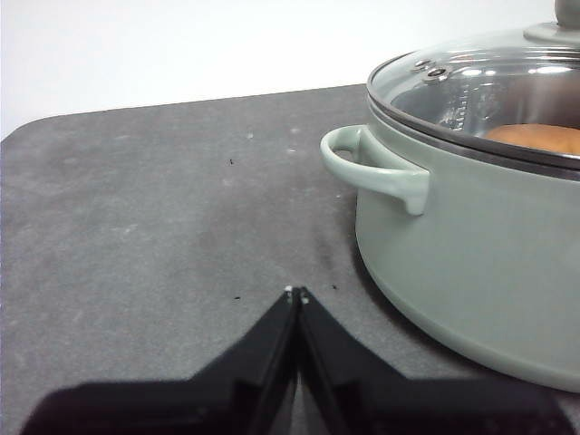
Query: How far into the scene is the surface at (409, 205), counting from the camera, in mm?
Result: 207mm
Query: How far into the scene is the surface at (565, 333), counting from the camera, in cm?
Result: 18.5cm
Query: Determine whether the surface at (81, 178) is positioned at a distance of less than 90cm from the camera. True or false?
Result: true
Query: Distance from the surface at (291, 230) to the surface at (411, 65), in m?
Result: 0.169m
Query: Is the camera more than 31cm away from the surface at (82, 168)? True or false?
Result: true
